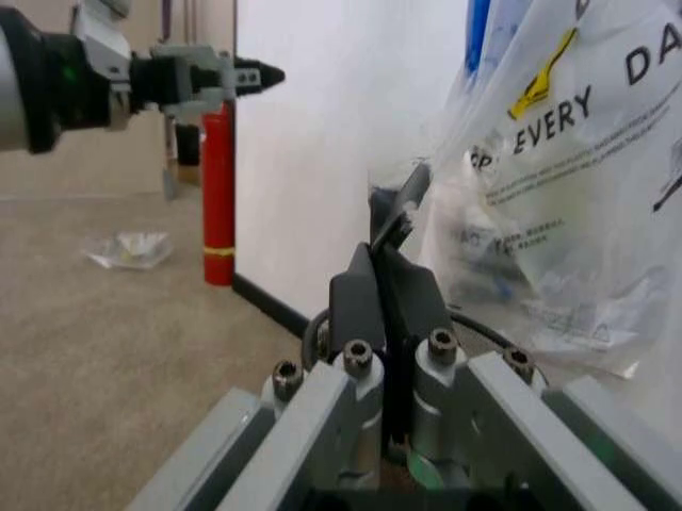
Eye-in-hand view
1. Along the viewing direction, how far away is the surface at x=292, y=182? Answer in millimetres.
855 mm
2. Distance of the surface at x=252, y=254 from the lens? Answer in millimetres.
1000 mm
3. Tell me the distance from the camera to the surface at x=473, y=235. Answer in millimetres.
525 mm
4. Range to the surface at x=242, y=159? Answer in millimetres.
983 mm
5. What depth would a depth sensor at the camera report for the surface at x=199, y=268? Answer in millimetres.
1203 mm
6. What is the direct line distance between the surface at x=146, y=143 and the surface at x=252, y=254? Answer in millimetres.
1345 mm
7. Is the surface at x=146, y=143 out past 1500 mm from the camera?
Yes
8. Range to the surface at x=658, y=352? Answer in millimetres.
422 mm
